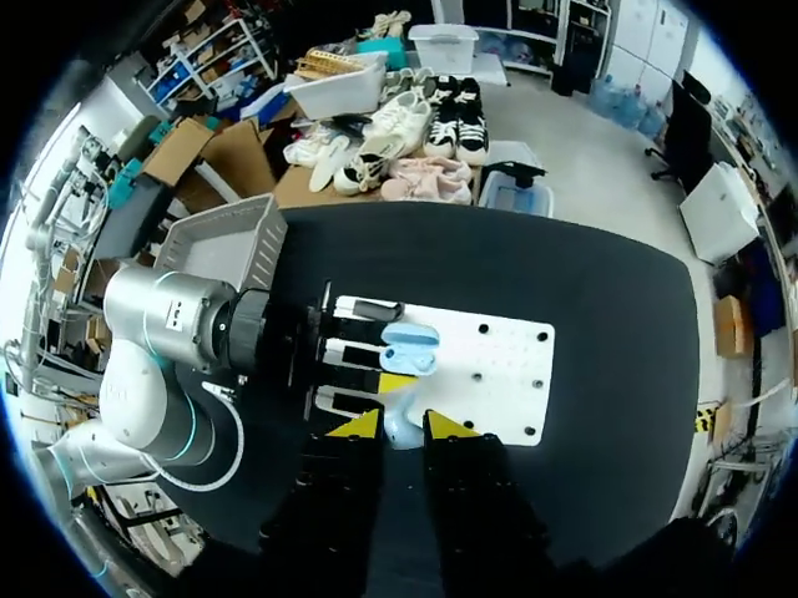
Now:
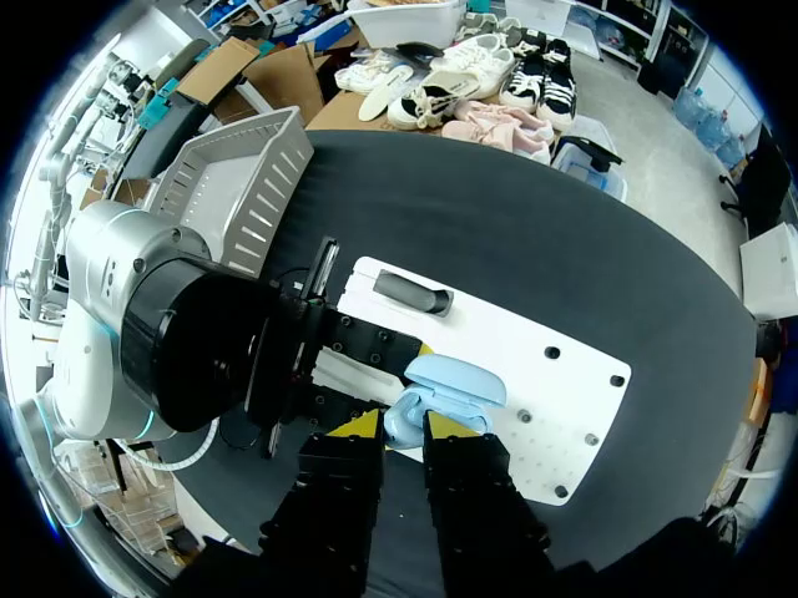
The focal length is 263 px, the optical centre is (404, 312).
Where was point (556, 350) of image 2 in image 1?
[485, 326]
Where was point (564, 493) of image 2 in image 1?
[532, 431]
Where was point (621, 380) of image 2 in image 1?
[545, 335]
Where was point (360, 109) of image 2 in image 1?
[310, 181]
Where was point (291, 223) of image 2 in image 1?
[279, 282]
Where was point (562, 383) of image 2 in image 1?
[498, 347]
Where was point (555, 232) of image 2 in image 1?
[468, 249]
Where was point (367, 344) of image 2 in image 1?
[356, 329]
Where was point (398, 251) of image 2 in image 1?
[363, 286]
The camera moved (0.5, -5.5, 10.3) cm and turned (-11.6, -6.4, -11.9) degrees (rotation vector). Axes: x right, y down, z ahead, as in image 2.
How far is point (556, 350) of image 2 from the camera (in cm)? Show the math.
Same point in image 1: (485, 326)
Lens distortion: too large to triangulate
Depth ~ 19.7 cm
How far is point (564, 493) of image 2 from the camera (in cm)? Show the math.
Same point in image 1: (532, 431)
Lens distortion: too large to triangulate
Depth ~ 17.4 cm
